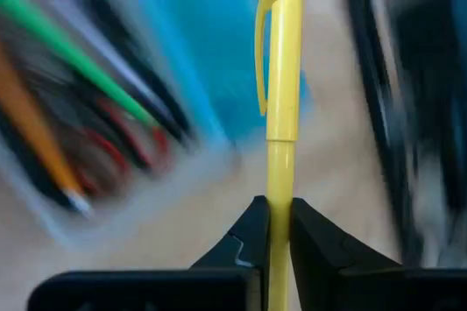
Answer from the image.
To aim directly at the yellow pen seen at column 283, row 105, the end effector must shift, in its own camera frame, up.
